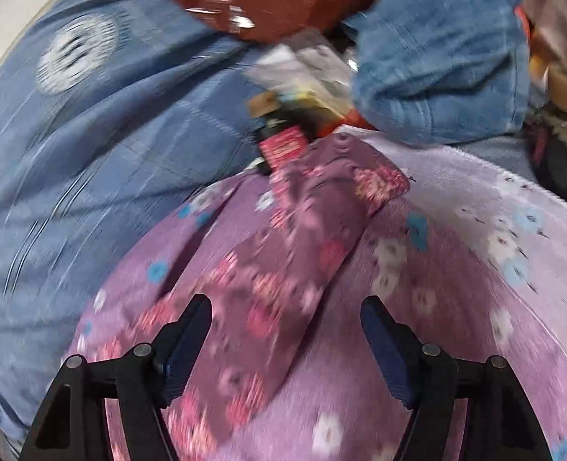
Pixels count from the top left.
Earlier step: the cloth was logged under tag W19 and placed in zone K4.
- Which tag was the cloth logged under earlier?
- The cloth was logged under tag W19.
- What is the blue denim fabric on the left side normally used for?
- Denim like that is normally used for making clothes such as jeans or jackets.
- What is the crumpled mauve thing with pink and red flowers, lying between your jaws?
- A piece of floral cloth
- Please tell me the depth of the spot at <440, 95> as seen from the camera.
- 0.14 m.
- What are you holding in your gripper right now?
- I'm not holding anything; my gripper's jaws are open and empty.
